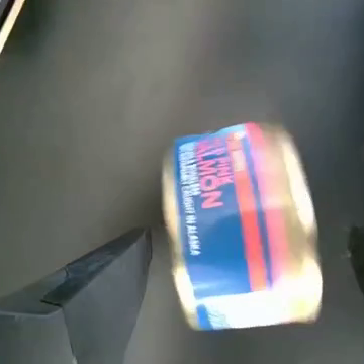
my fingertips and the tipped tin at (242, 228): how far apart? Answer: ~0.017m
